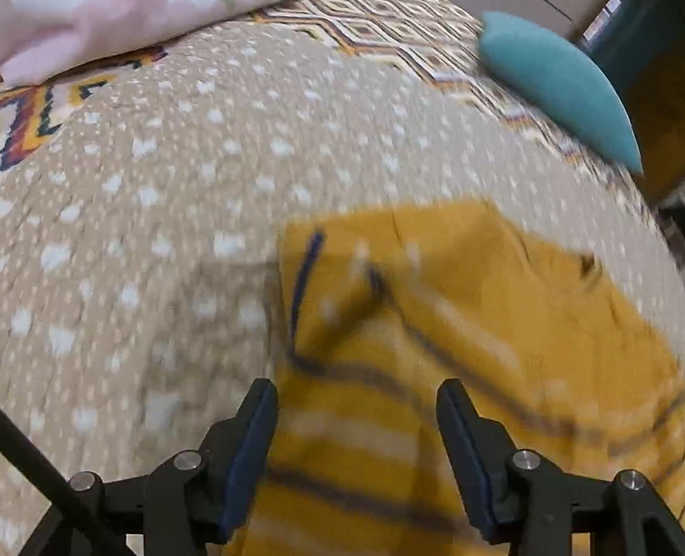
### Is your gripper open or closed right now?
Open

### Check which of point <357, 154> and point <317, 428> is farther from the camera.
point <357, 154>

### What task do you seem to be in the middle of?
Folding or handling clothing

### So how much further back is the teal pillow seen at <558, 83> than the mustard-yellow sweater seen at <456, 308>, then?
14 inches

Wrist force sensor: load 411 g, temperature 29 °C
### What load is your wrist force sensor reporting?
411 g

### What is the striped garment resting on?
It is lying on the beige bedspread with white spots.

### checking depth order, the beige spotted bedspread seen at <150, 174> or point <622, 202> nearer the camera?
the beige spotted bedspread seen at <150, 174>

